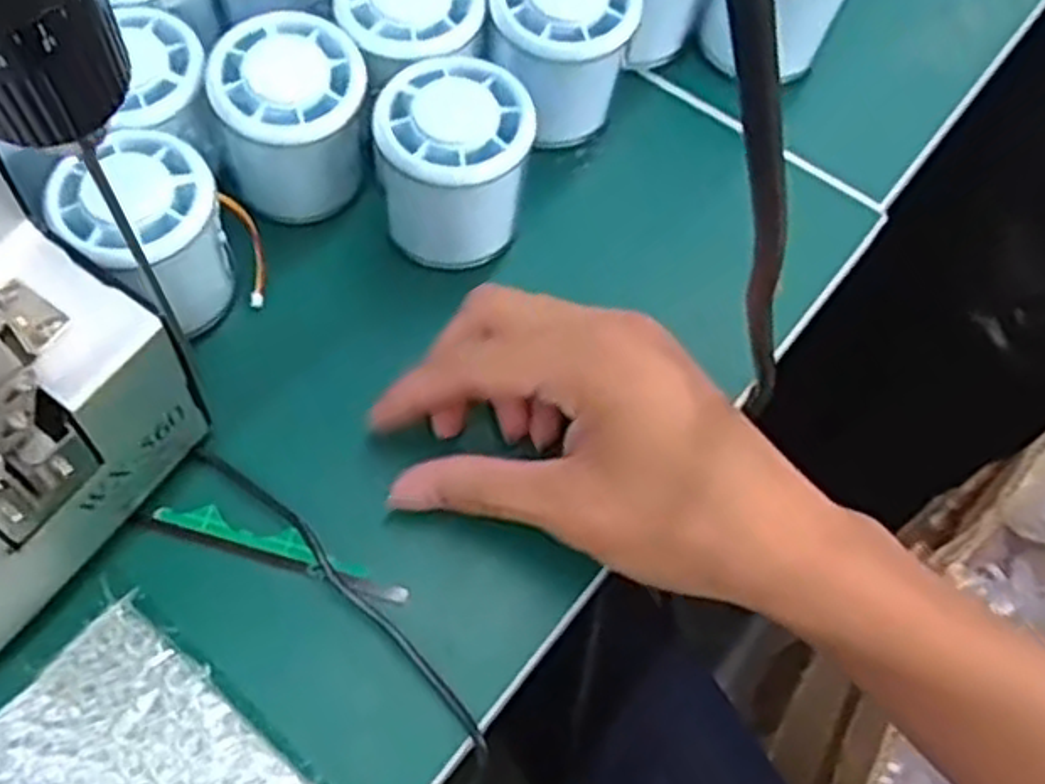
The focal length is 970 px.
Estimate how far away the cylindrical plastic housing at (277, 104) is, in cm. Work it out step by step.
Edges: (286, 10), (286, 224)
Real size ~ 8.3 cm
Apparent size = 224 - 10 = 214 px
Depth = focal length * real size / apparent size = 970 * 8.3 / 214 = 37.6 cm
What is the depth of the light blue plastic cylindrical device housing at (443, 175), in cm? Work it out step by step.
Edges: (457, 54), (455, 270)
Real size ~ 8.2 cm
Apparent size = sqrt((457 - 455)**2 + (270 - 54)**2) = 216 px
Depth = focal length * real size / apparent size = 970 * 8.2 / 216 = 36.8 cm
